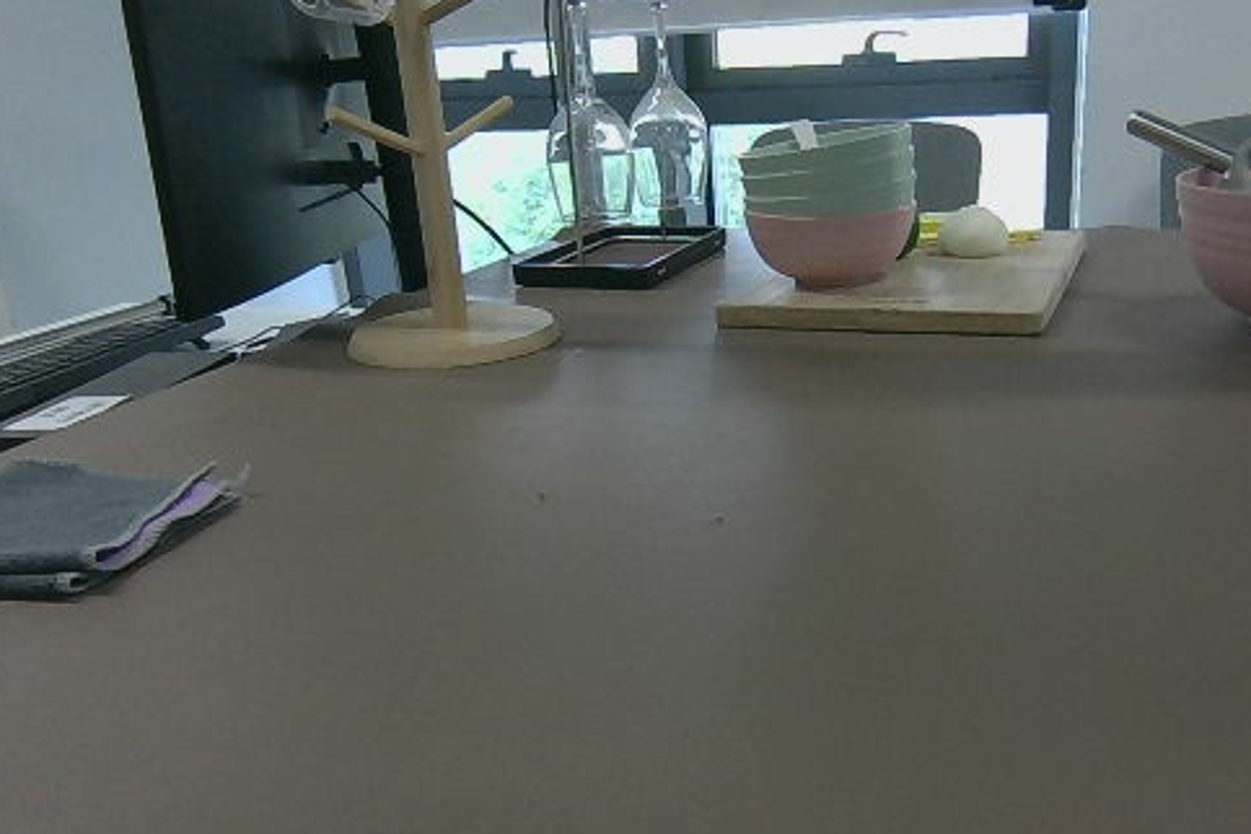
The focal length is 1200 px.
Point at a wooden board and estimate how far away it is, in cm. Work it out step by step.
Pixel: (931, 293)
Endpoints: (723, 327), (1069, 278)
Size in the image = sqrt((1069 - 723)^2 + (327 - 278)^2) = 349 px
Real size: about 26.4 cm
Distance from the camera = focal length * real size / size in the image = 1200 * 26.4 / 349 = 90.8 cm
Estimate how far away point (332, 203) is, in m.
1.046
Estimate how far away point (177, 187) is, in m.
0.806
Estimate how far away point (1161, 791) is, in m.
0.333
